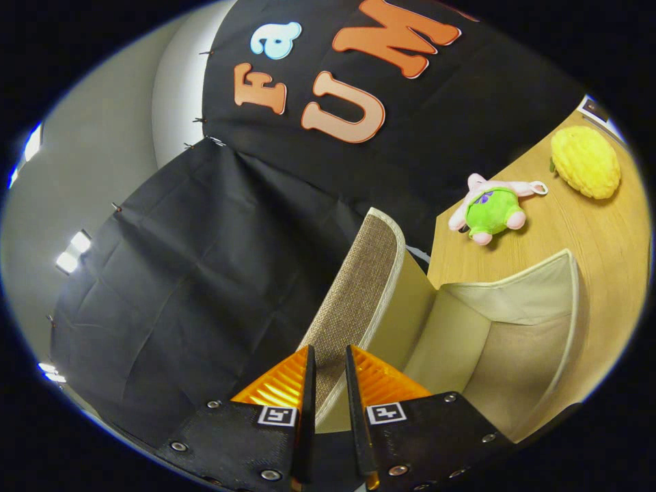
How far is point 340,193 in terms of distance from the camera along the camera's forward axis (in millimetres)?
1070

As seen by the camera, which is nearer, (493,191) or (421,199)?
(493,191)

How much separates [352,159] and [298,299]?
68.2 centimetres

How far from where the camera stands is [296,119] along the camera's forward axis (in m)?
0.816

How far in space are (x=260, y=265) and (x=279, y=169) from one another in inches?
24.71

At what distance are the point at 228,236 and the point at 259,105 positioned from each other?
721 mm

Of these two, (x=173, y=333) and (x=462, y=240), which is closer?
(x=462, y=240)

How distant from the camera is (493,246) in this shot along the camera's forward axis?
0.407 m

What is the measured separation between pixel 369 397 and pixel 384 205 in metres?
0.984

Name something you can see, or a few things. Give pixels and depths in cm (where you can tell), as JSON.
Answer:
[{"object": "green-and-pink plush toy", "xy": [493, 208], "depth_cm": 35.2}, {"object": "yellow bumpy plush fruit", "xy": [585, 162]}, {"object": "light wooden table", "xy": [607, 240]}]

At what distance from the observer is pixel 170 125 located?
4.488ft

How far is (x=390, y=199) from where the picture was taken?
938 millimetres

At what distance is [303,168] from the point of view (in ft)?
3.452

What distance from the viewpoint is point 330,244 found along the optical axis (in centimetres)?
96.5

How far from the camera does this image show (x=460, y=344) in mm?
215

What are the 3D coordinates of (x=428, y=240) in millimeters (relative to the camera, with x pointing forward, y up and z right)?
(999, 32, 482)

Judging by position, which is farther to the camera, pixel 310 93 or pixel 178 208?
pixel 178 208

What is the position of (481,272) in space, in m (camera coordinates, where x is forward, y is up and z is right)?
(0.407, -0.062, 0.337)
